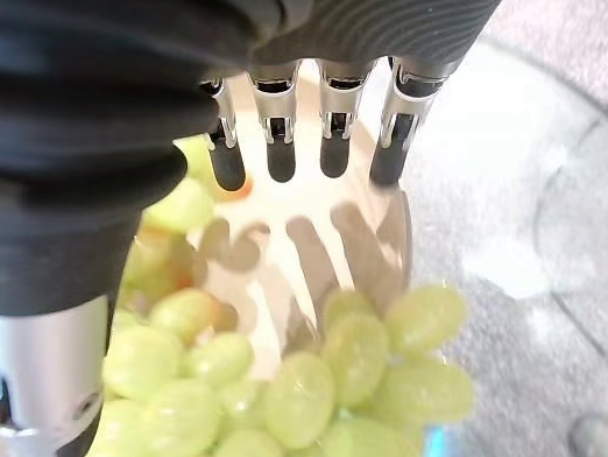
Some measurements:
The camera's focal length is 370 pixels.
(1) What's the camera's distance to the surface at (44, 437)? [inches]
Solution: 2.5 in.
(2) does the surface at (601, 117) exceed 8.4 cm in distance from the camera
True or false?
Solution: True.
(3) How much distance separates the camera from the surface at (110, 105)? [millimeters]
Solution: 48 mm.
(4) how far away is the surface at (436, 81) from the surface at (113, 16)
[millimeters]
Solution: 87 mm.
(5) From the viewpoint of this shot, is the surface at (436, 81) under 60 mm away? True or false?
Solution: False.
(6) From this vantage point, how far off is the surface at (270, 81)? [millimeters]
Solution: 120 mm.
